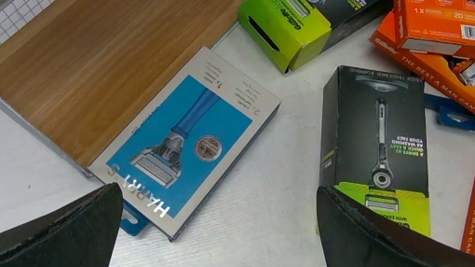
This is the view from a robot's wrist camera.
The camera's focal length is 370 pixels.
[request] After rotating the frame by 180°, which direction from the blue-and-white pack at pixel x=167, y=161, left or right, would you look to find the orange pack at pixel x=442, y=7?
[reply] left
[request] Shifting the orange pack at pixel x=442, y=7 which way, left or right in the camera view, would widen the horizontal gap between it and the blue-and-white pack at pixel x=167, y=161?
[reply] right
